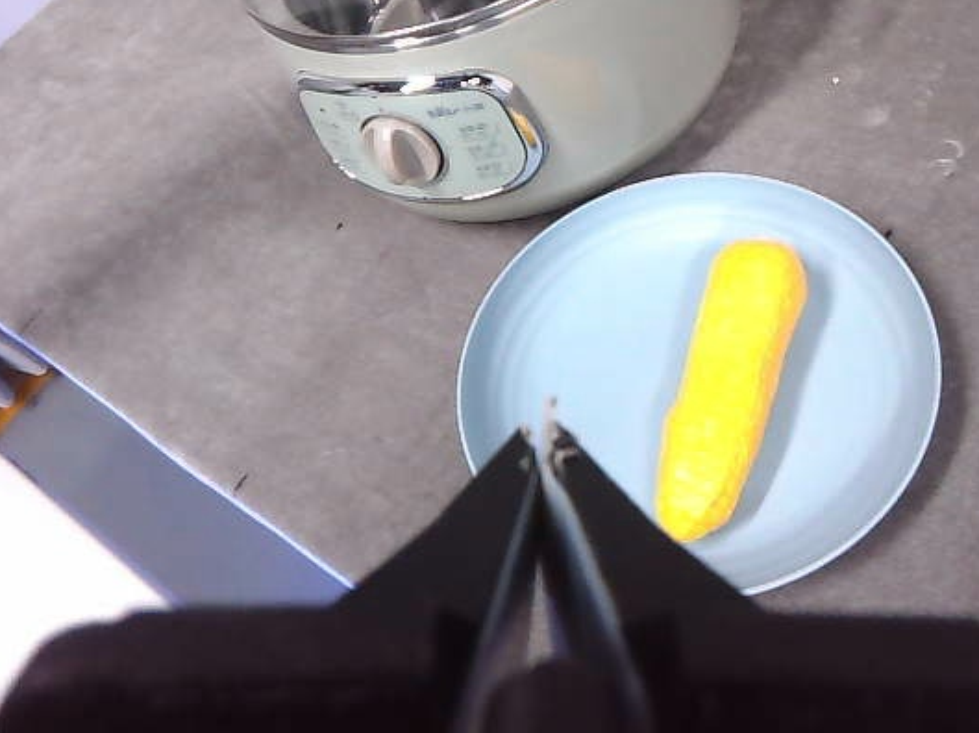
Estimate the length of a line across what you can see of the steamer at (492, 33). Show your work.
True span ≈ 22.7 cm
Opposite edges: (269, 33), (735, 33)
Span in the image = 735 − 269 = 466 px
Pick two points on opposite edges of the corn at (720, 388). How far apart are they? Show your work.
True span ≈ 3.6 cm
Opposite edges: (683, 377), (771, 404)
Span in the image = √((771 − 683)² + (404 − 377)²) = 92 px
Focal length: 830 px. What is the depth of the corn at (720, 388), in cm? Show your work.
Depth = focal length × true span / span in the image = 830 × 3.6 / 92 = 32.5 cm
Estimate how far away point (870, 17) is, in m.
0.465
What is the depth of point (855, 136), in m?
0.423
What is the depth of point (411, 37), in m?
0.347
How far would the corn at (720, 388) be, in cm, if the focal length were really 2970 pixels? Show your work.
Depth = focal length × true span / span in the image = 2970 × 3.6 / 92 = 116.2 cm
